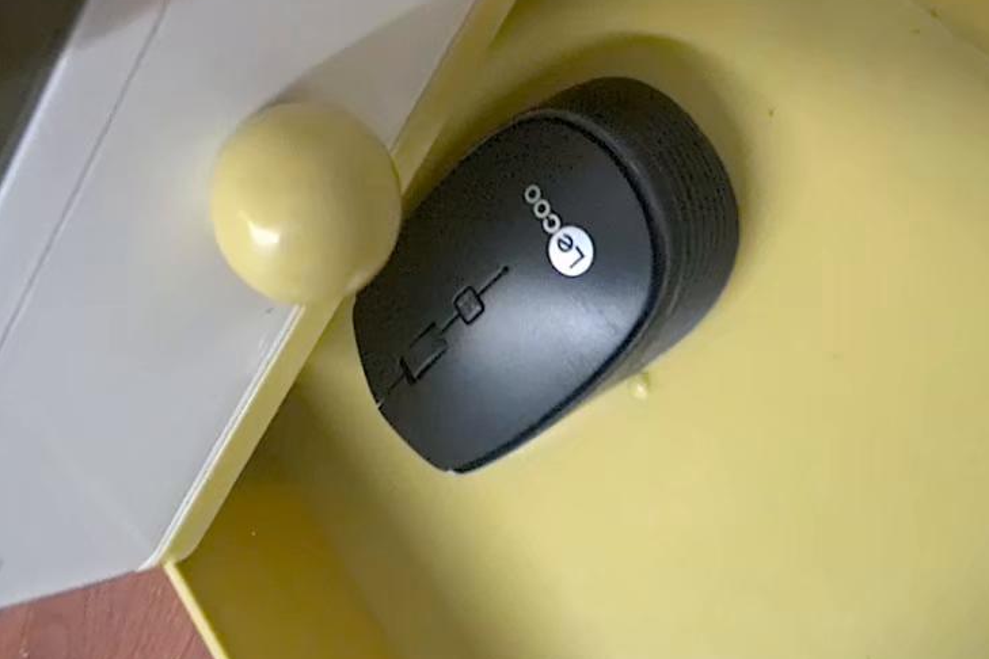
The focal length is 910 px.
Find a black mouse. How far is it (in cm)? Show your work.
Location: (560, 262)
Edges: (369, 386), (714, 150)
Size in the image = √((714 - 369)² + (386 - 150)²) = 418 px
Physical size ≈ 9.4 cm
Distance from the camera = focal length × physical size / size in the image = 910 × 9.4 / 418 = 20.5 cm
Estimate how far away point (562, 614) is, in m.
0.22
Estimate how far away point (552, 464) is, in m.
0.22
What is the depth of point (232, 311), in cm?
15.6
